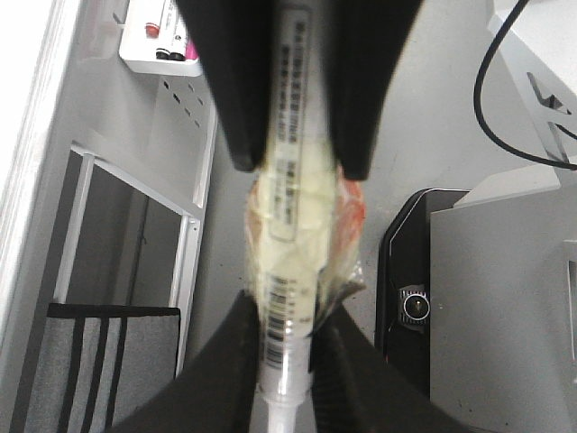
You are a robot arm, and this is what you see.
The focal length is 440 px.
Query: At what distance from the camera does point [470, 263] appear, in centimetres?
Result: 69.0 centimetres.
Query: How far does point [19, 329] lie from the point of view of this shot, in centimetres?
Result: 29.5 centimetres.
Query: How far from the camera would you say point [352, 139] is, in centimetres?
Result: 8.0 centimetres.
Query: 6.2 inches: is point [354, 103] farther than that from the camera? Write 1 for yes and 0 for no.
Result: 0
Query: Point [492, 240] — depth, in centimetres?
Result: 63.6 centimetres.
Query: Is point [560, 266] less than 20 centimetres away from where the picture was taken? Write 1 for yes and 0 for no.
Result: 0
